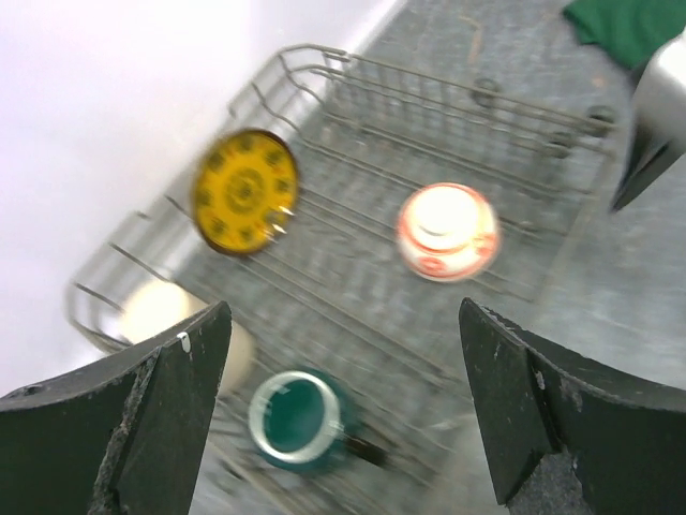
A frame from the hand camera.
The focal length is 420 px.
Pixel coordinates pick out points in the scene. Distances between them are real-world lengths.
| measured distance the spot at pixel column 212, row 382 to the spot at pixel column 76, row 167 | 40.6 centimeters |
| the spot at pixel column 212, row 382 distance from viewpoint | 13.1 centimeters |
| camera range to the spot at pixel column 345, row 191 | 55.0 centimeters |
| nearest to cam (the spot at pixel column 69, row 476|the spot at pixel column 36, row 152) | the spot at pixel column 69, row 476 |
